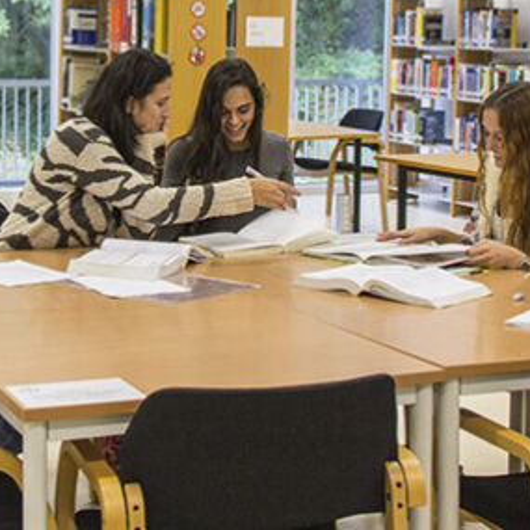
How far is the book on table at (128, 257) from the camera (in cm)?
345.4
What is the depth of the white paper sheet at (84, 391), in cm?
226.0
